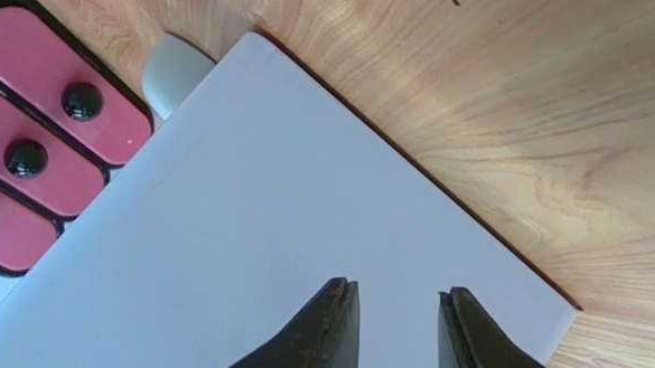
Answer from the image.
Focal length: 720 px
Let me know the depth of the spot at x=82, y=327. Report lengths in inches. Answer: Somewhere near 7.9 in.
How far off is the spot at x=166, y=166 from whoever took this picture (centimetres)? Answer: It's 20.7 cm away.
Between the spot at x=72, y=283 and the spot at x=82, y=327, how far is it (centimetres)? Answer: I get 1.2 cm.
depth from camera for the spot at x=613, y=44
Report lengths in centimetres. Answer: 10.1 cm, roughly.
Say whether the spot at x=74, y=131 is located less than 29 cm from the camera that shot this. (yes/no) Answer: no
